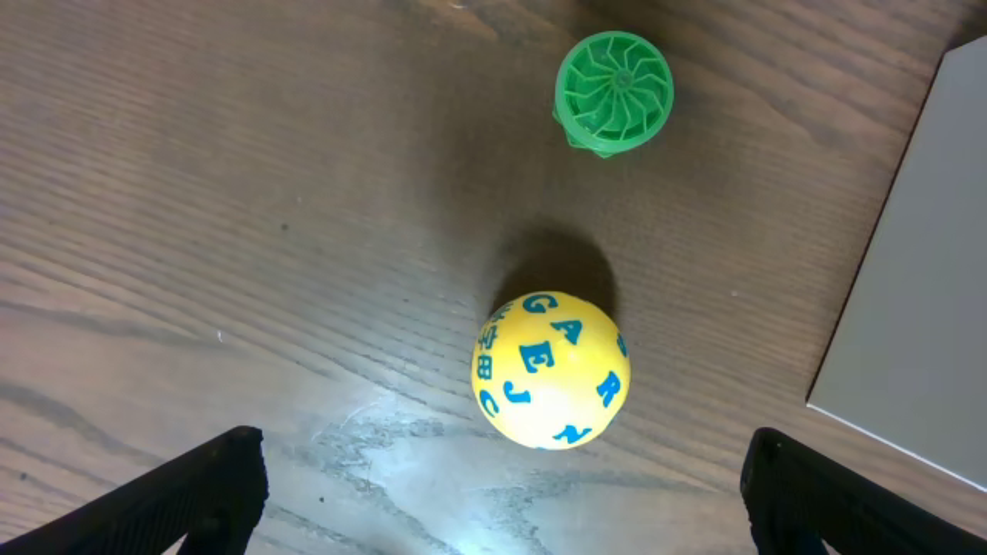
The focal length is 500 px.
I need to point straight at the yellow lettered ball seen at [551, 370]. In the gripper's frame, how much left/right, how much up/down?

20 mm to the right, 39 mm down

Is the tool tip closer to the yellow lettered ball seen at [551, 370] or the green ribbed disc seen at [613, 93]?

the yellow lettered ball

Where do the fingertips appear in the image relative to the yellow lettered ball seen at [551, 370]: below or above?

below

